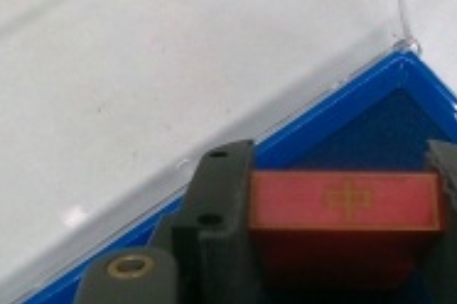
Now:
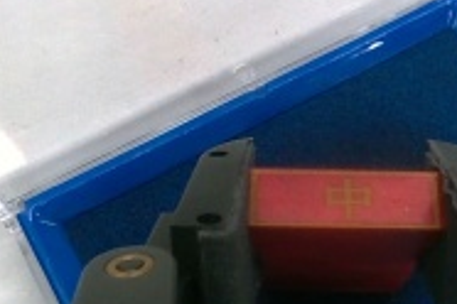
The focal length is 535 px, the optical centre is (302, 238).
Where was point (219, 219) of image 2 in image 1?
on the gripper
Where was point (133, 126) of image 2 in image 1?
[93, 229]
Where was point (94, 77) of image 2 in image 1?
[53, 183]
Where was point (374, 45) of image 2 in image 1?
[318, 121]
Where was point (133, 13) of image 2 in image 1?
[87, 111]
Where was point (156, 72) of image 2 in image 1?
[111, 170]
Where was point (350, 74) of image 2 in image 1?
[296, 155]
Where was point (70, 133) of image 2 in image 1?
[33, 244]
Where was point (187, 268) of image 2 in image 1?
on the gripper
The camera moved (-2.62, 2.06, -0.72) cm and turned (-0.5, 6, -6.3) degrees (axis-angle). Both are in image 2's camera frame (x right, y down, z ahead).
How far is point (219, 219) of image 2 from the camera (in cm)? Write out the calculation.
Same point in image 1: it moves with the camera, so can't triangulate
Estimated depth ≈ 8.4 cm
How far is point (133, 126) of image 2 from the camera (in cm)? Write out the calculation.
Same point in image 1: (93, 229)
Lens distortion: small
With the camera's turn undone = (93, 229) rotated by (0.5, -6, 6.3) degrees = (28, 197)
Parallax in x = 28 − 133 = -105 px
Pixels from centre = 28 − 302 = -274 px
Depth = (focal length × move right − pixels from centre × move ahead) ÷ parallax = (535 × (-2.62) − (-274) × (-0.72)) ÷ (-105) = (-1401.7 − 197.28) ÷ (-105) = -1598.98 ÷ (-105) = 15.2 cm
